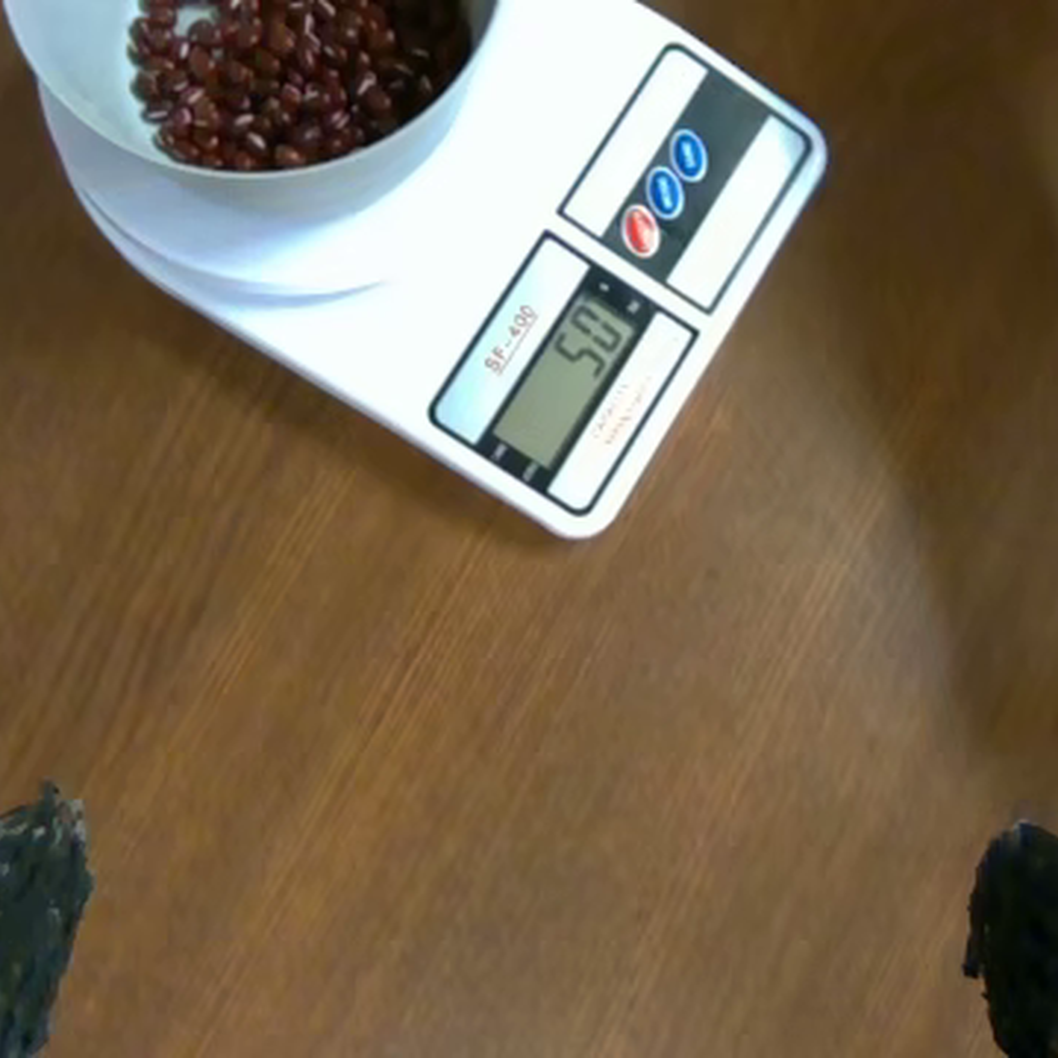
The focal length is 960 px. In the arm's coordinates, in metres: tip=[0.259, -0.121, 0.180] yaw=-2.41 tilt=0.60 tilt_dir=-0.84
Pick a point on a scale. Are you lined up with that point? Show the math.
Scale: pixel (506, 310)
Where the gripper would land if lowered vertically: (537, 738)
Gap right in the image ~ -0.010 m
Gap up in the image ~ 0.125 m
Image right, in the arm's axes = (cos(yaw), sin(yaw)) = (cos(-2.41), sin(-2.41)) = (-0.744, -0.668)
Image up, in the arm's axes = (-sin(yaw), cos(yaw)) = (0.668, -0.744)
Move = gap right * image right + gap up * image up = -0.010 * (-0.744, -0.668) + 0.125 * (0.668, -0.744) = (0.091, -0.086) m
New position = tip + move = (0.259, -0.121) + (0.091, -0.086) = (0.350, -0.207) m
Distance to move = sqrt(0.091**2 + (-0.086)**2) = 0.125 m
Lined up (within 0.02 m)? 0.125 >= 0.02, so no
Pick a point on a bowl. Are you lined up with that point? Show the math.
Bowl: pixel (77, 74)
Where the gripper would land if lowered vertically: (537, 738)
Gap right in the image ~ -0.117 m
Gap up in the image ~ 0.165 m
Image right, in the arm's axes = (cos(yaw), sin(yaw)) = (cos(-2.41), sin(-2.41)) = (-0.744, -0.668)
Image up, in the arm's axes = (-sin(yaw), cos(yaw)) = (0.668, -0.744)
Move = gap right * image right + gap up * image up = -0.117 * (-0.744, -0.668) + 0.165 * (0.668, -0.744) = (0.197, -0.045) m
New position = tip + move = (0.259, -0.121) + (0.197, -0.045) = (0.456, -0.166) m
Distance to move = sqrt(0.197**2 + (-0.045)**2) = 0.202 m
Lined up (within 0.02 m)? 0.202 >= 0.02, so no
